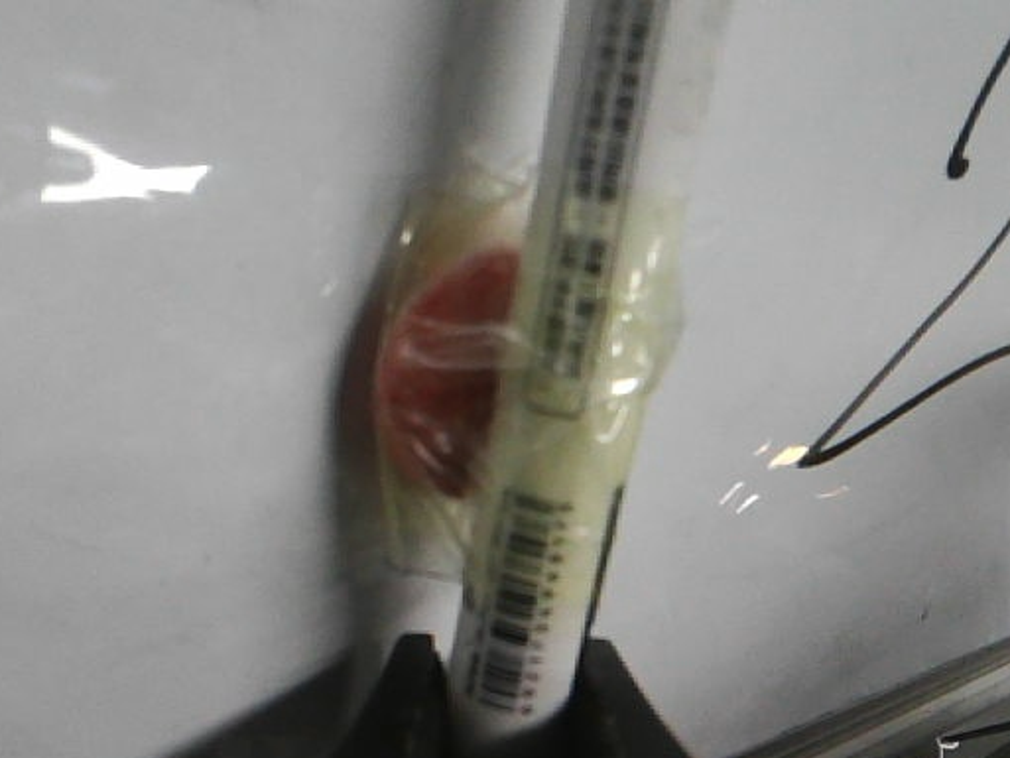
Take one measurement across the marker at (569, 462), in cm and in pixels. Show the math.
Physical size ≈ 1.5 cm
Edges: (488, 447), (626, 473)
Size in the image = √((626 − 488)² + (473 − 447)²) = 140 px
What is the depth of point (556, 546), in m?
0.099
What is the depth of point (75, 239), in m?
0.086
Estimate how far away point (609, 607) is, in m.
0.156
